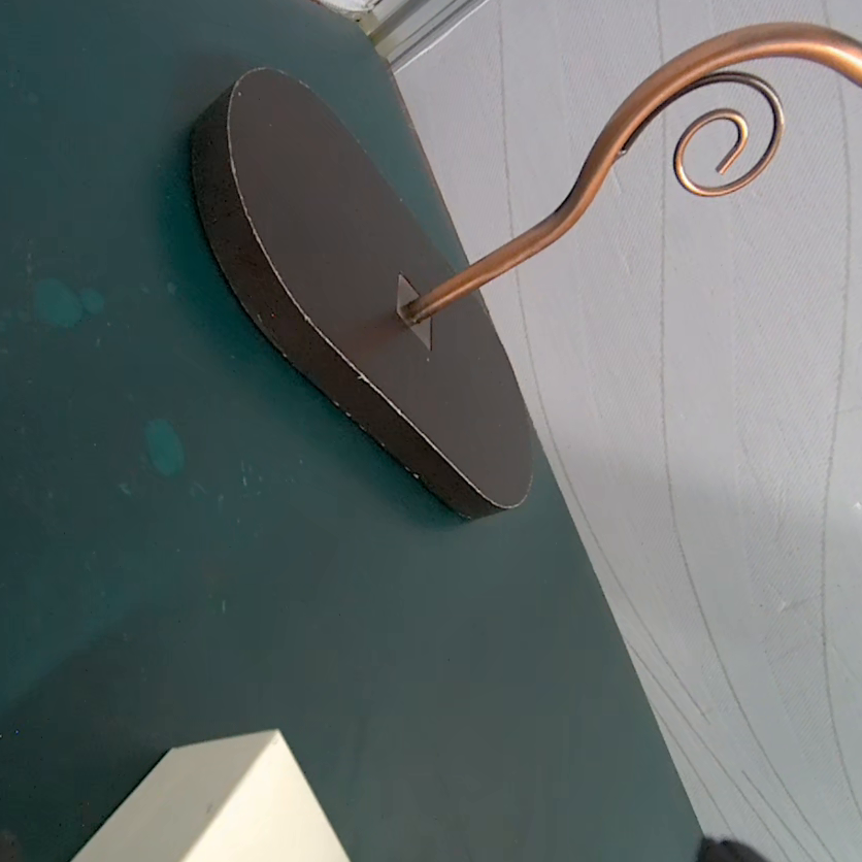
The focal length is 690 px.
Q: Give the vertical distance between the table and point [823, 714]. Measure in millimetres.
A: 92
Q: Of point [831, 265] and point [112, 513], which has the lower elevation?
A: point [112, 513]
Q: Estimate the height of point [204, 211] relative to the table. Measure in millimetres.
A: 0
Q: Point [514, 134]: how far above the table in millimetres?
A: 34
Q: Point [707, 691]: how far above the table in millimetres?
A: 27
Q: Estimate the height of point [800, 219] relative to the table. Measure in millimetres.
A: 167
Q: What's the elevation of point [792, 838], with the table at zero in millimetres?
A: 46
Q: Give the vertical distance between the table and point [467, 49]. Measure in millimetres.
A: 25
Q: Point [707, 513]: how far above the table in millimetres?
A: 67
